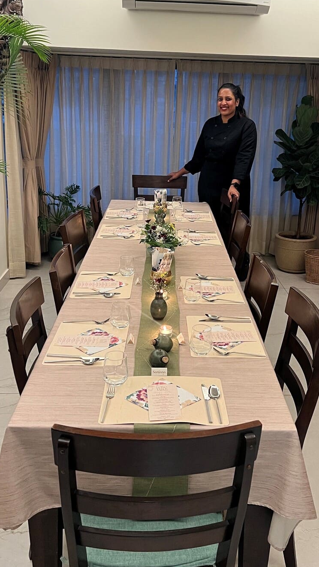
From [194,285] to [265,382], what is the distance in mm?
916

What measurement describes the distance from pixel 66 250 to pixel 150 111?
3.14 metres

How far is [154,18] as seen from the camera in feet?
14.9

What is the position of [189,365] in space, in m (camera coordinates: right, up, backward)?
(0.10, -0.28, -1.98)

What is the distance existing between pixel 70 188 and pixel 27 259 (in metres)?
0.80

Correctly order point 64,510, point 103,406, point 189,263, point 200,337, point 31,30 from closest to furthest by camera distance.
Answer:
point 64,510, point 103,406, point 200,337, point 189,263, point 31,30

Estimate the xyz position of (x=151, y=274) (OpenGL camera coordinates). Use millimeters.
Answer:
(-39, 41, -2666)

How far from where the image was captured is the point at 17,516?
1665mm

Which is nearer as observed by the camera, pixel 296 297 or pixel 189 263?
pixel 296 297

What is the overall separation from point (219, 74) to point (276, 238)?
1.69m

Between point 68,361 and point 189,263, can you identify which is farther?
point 189,263

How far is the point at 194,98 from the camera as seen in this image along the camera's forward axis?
18.0ft

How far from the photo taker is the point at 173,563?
1.59 metres

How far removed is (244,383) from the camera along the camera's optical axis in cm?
187

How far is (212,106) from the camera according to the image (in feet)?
18.1

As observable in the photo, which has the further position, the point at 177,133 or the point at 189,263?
the point at 177,133

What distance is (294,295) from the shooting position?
2212mm

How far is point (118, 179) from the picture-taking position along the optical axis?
5742 millimetres

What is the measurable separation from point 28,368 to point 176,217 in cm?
155

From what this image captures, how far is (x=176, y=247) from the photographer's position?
10.3ft

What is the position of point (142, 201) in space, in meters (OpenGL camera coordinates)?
(-0.14, 0.66, -4.55)

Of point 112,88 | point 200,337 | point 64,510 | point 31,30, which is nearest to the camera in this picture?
point 64,510

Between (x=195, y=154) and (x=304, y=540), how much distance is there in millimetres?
3519
